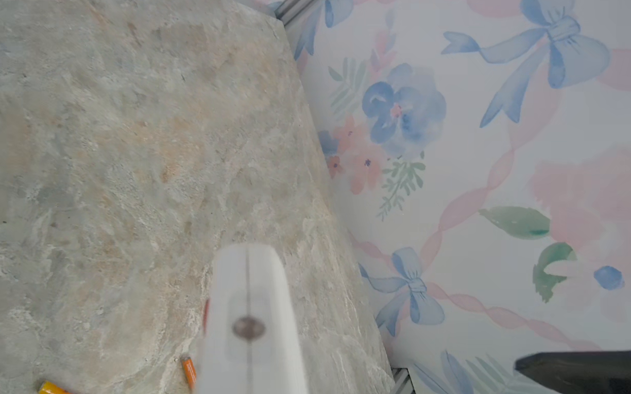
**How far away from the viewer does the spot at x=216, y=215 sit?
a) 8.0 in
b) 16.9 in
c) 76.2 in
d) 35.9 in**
b

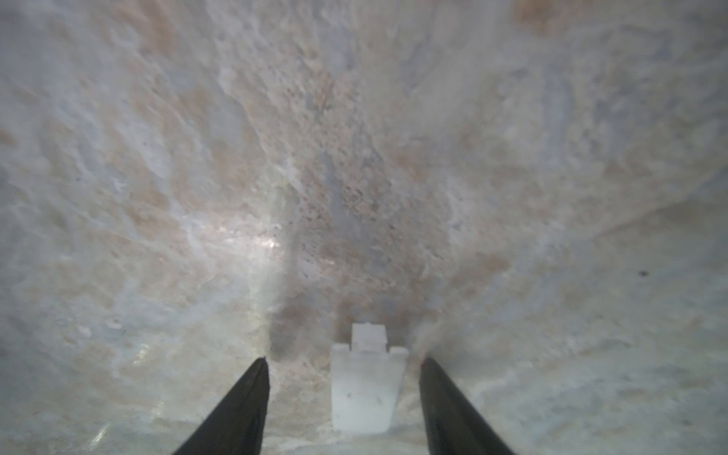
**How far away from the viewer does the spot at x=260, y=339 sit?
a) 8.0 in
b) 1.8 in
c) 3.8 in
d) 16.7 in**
c

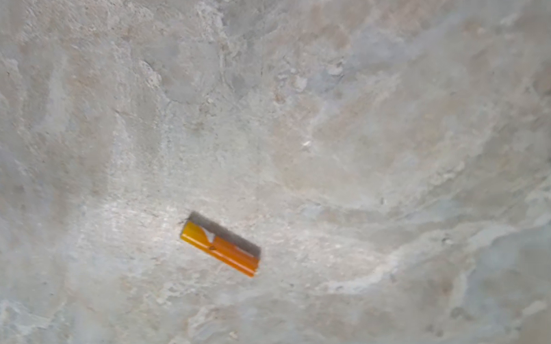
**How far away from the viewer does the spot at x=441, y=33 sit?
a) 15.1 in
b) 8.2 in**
b

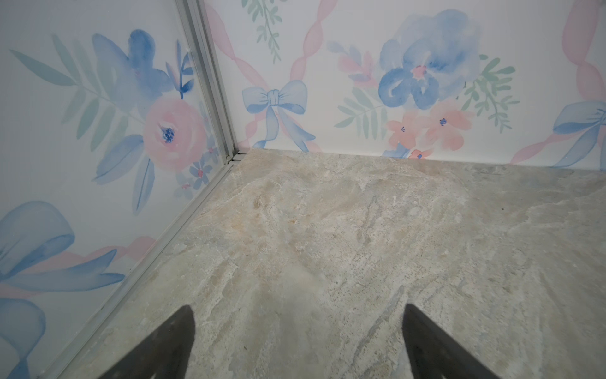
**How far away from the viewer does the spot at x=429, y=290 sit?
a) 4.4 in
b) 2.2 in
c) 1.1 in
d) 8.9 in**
d

